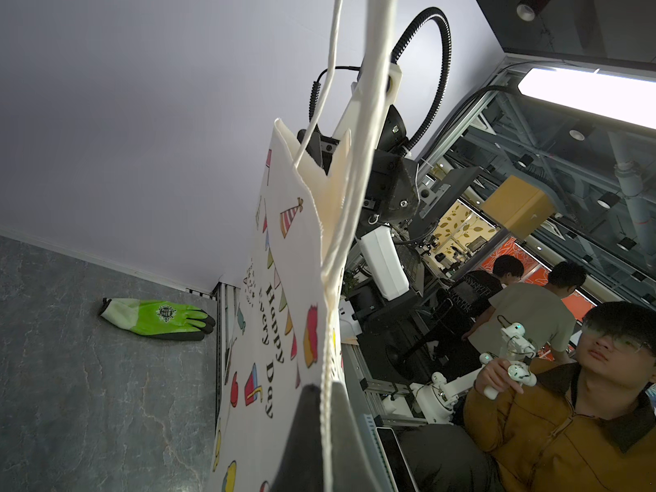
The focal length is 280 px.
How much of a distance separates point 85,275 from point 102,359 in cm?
19.4

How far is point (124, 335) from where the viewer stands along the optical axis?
0.542 m

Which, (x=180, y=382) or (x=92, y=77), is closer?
(x=92, y=77)

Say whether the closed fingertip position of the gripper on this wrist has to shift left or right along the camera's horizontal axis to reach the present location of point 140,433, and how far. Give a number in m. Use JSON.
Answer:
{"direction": "left", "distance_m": 0.312}

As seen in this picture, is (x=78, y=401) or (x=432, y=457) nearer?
(x=78, y=401)

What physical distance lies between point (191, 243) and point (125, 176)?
0.202 m

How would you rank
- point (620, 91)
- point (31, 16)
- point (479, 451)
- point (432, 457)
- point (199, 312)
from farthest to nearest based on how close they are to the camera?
point (479, 451) > point (432, 457) > point (199, 312) > point (620, 91) > point (31, 16)

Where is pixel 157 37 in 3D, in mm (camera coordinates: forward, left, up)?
(466, 301, 343)

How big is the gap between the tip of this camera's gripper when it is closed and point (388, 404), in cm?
99.6

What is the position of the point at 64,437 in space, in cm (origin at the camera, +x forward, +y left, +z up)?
(38.7, 38.7, -26.2)

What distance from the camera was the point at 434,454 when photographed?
847mm

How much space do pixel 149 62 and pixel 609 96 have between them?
0.823 m

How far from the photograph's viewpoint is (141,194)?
0.591 m

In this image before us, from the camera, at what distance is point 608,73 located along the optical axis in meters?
0.519

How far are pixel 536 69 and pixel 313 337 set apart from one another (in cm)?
78.9

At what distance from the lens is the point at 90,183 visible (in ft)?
1.790

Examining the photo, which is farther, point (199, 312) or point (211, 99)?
point (199, 312)

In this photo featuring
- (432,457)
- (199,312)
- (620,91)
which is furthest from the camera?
(432,457)

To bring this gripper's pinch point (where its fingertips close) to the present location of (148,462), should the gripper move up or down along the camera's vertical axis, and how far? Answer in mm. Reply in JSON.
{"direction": "down", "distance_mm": 277}

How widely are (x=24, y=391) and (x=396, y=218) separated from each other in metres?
0.581

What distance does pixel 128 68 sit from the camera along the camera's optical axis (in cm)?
47.4

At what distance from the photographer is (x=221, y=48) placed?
19.92 inches

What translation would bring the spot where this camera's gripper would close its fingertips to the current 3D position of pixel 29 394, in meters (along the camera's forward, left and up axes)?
(0.296, 0.442, -0.158)

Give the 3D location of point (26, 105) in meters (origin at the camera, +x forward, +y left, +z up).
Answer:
(0.453, 0.528, 0.231)

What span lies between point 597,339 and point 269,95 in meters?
0.998

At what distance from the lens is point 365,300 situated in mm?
566

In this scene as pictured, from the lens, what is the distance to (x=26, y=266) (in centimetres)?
50.9
